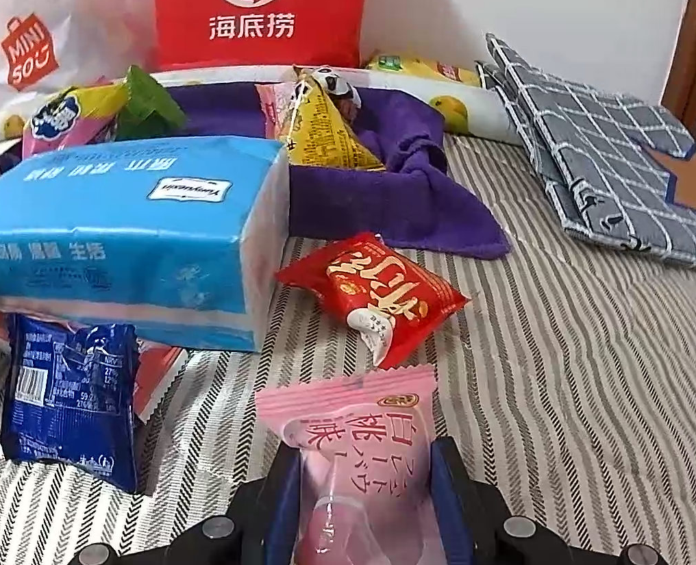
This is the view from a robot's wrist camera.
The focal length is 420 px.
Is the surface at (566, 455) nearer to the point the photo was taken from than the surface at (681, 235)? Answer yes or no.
Yes.

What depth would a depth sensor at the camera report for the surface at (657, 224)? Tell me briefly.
Estimated at 9.6 in.

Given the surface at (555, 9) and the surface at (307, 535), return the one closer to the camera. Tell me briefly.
The surface at (307, 535), I think.

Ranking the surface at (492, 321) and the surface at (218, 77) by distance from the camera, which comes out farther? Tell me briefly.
The surface at (218, 77) is the farther one.

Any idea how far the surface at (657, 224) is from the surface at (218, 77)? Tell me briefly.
Straight line: 15.6 in.

